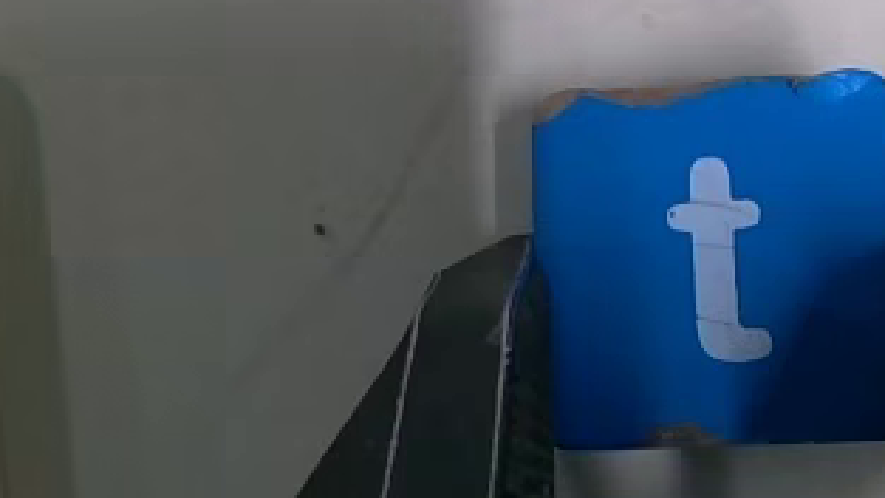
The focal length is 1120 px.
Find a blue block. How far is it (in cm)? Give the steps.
Pixel: (716, 227)
Opposite edges: (709, 89), (733, 439)
Span in the image = √((733 - 709)² + (439 - 89)²) = 351 px
True span ≈ 3.1 cm
Depth = focal length · true span / span in the image = 1120 · 3.1 / 351 = 9.9 cm
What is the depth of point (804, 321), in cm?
9.5
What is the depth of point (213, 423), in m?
0.11
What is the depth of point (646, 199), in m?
0.10
